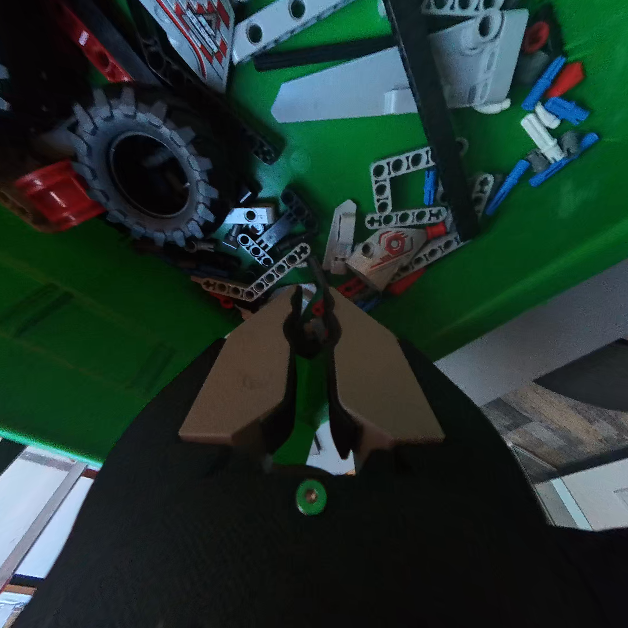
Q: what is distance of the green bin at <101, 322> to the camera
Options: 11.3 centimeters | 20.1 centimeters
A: 11.3 centimeters
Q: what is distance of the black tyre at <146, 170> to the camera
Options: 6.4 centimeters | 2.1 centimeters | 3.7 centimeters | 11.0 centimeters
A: 11.0 centimeters
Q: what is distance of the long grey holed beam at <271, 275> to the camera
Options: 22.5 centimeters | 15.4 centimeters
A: 15.4 centimeters
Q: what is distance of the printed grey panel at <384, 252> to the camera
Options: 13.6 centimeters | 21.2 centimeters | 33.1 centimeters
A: 13.6 centimeters
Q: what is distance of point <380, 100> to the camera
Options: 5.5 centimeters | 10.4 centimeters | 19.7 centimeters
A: 10.4 centimeters
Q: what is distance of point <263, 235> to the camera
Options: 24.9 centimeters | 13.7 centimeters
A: 13.7 centimeters
